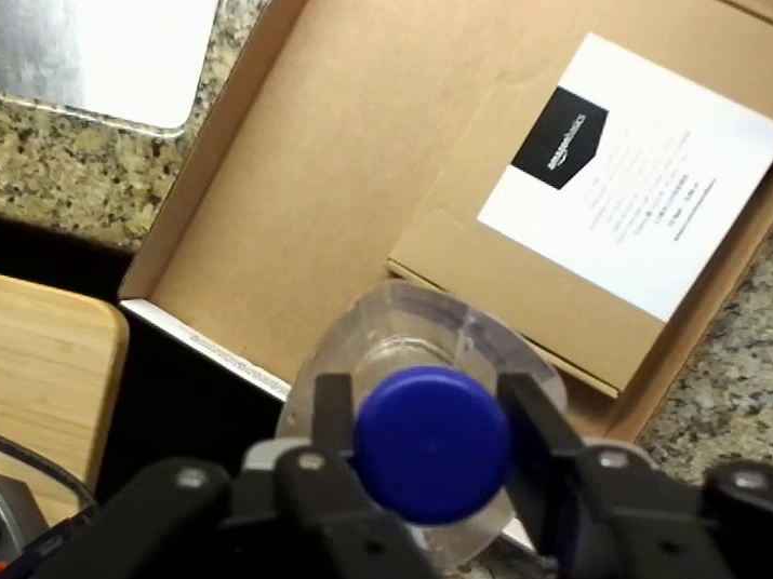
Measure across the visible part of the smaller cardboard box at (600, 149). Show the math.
Physical span ≈ 16.2 cm
Edge pixels: (492, 86), (731, 227)
Apparent span = √((731 − 492)² + (227 − 86)²) = 277 px
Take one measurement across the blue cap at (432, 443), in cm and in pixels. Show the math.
Physical span ≈ 2.9 cm
Edge pixels: (432, 366), (432, 524)
Apparent span = 524 − 366 = 158 px
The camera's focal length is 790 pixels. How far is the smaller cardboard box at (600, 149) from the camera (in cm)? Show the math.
Depth = focal length × physical span / apparent span = 790 × 16.2 / 277 = 46.2 cm
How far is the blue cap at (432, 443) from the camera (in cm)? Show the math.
Depth = focal length × physical span / apparent span = 790 × 2.9 / 158 = 14.5 cm
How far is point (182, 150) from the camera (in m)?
0.565
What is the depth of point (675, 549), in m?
0.097
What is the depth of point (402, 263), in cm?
49.9
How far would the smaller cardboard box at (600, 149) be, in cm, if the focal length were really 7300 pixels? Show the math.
Depth = focal length × physical span / apparent span = 7300 × 16.2 / 277 = 426.9 cm
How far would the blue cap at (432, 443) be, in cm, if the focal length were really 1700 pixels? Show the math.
Depth = focal length × physical span / apparent span = 1700 × 2.9 / 158 = 31.2 cm
